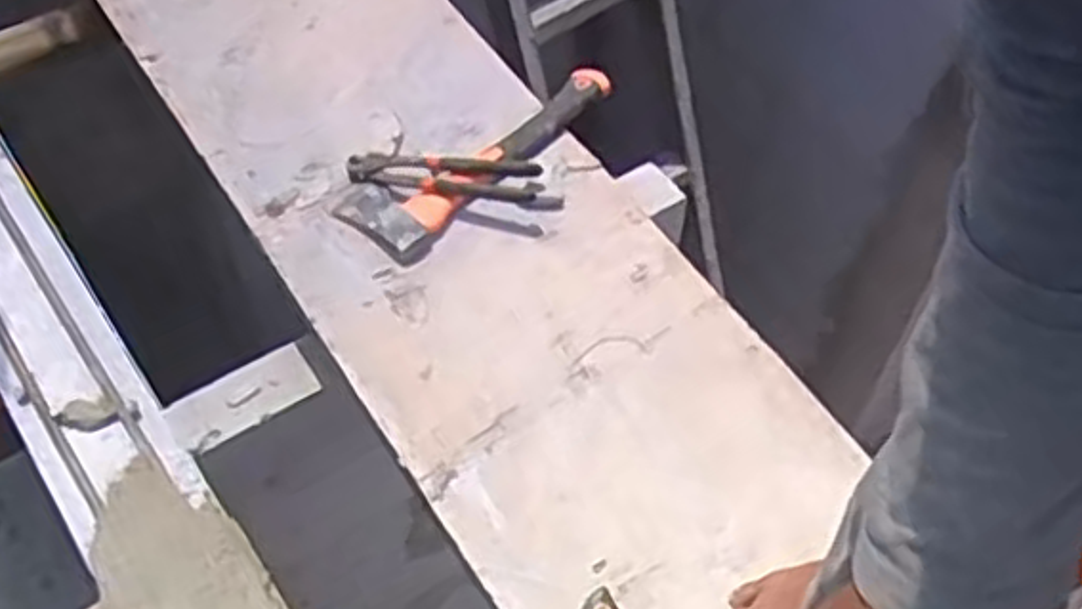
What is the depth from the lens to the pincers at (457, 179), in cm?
126.5
